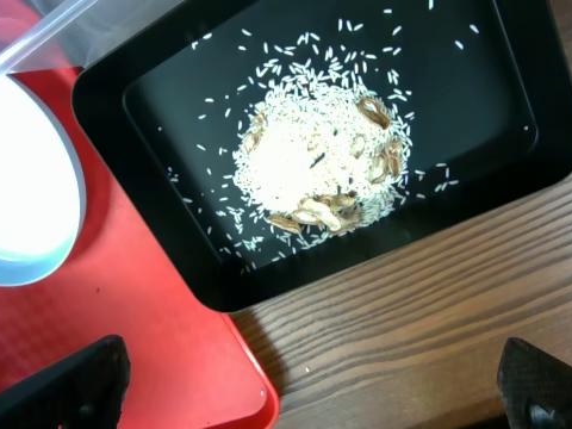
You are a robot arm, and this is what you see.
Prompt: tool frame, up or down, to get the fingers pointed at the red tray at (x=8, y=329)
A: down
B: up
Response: A

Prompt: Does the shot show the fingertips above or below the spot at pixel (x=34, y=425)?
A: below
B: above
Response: B

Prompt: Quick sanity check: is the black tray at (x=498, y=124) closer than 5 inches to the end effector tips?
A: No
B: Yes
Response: A

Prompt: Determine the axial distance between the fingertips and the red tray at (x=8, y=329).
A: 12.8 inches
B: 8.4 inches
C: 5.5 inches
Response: B

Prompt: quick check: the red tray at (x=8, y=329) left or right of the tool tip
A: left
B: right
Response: A

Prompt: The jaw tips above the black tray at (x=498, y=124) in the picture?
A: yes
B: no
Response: B

